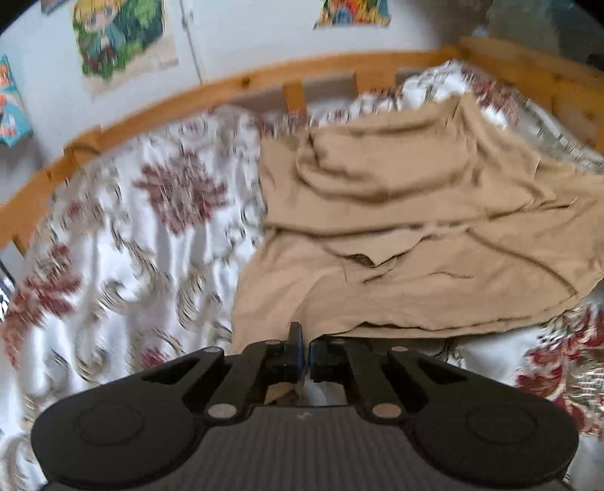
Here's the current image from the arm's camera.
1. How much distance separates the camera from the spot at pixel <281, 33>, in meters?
approx. 0.53 meters
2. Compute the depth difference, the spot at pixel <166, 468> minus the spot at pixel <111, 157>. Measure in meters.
approx. -0.38 meters
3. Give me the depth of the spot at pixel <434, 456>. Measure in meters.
approx. 0.04 meters
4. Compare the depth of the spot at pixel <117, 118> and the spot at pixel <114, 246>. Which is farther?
the spot at pixel <117, 118>
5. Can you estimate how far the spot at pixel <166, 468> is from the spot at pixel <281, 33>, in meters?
approx. 0.80 meters
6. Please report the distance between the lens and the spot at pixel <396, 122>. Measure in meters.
approx. 0.42 meters
